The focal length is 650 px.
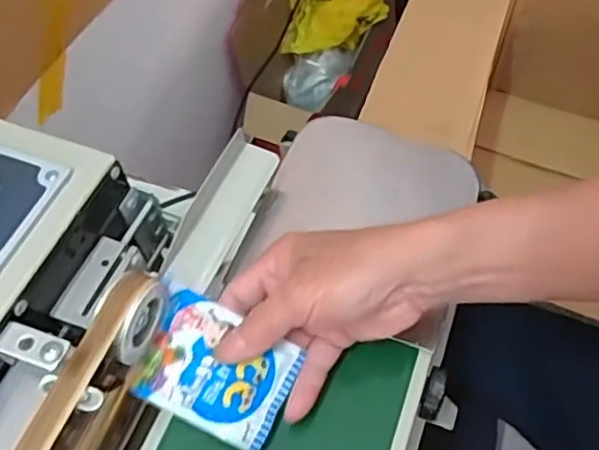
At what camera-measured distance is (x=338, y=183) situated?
536mm

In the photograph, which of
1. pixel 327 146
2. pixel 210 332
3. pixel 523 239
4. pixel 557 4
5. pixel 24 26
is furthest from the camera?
pixel 557 4

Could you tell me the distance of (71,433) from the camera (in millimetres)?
403

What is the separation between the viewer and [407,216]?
534 millimetres

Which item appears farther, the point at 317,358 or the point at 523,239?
the point at 317,358

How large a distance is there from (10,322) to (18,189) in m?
0.074

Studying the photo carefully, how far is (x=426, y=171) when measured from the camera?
0.527 metres

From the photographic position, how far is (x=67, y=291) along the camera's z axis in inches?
15.72

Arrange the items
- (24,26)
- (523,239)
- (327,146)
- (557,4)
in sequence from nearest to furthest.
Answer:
1. (523,239)
2. (327,146)
3. (24,26)
4. (557,4)

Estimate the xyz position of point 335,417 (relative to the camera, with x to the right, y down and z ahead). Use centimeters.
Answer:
(2.7, 12.7, 46.2)

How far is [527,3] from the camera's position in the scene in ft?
2.677

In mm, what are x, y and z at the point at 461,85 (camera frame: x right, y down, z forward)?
(202, -173, 773)

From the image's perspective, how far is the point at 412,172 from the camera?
1.736 ft

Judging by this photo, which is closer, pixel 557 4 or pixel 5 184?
pixel 5 184

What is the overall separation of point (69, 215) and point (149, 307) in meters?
0.070

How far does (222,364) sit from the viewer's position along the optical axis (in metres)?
0.417

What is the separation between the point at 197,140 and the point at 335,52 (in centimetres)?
31.9

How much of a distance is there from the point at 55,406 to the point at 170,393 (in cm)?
7.1

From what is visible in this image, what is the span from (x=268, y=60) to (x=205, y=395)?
2.850 feet

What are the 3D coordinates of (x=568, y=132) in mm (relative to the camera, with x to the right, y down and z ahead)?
(425, -143, 970)

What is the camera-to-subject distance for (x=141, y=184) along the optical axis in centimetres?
68.9

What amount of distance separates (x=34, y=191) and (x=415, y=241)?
0.704ft

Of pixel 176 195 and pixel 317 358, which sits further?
pixel 176 195
